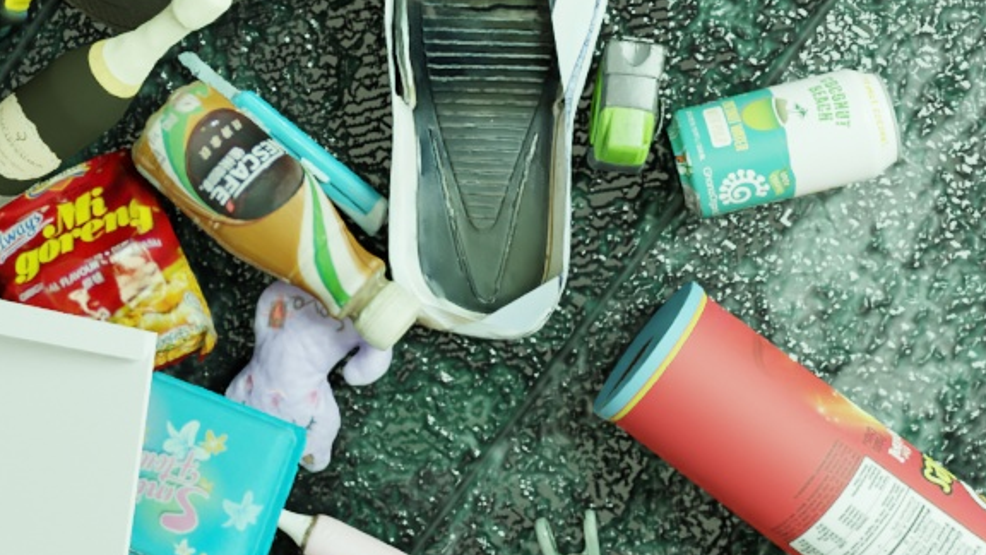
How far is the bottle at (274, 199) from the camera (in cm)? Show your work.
Edges: (153, 113), (406, 332)
Physical size: about 17.1 cm
Size in pixels = sqrt((406 - 153)^2 + (332 - 113)^2) = 335 px
Focal length: about 1570 px
Depth = focal length * physical size / size in pixels = 1570 * 17.1 / 335 = 80.1 cm
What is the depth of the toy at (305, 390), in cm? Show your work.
Edges: (385, 348), (307, 471)
Physical size: about 7.7 cm
Size in pixels = sqrt((385 - 307)^2 + (471 - 348)^2) = 146 px
Depth = focal length * physical size / size in pixels = 1570 * 7.7 / 146 = 82.8 cm
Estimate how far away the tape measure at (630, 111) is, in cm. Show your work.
Edges: (634, 38), (618, 168)
Physical size: about 6.5 cm
Size in pixels = sqrt((634 - 618)^2 + (168 - 38)^2) = 131 px
Depth = focal length * physical size / size in pixels = 1570 * 6.5 / 131 = 77.9 cm
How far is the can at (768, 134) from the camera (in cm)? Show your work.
Edges: (675, 165), (894, 114)
Physical size: about 10.9 cm
Size in pixels = sqrt((894 - 675)^2 + (165 - 114)^2) = 225 px
Depth = focal length * physical size / size in pixels = 1570 * 10.9 / 225 = 76.1 cm
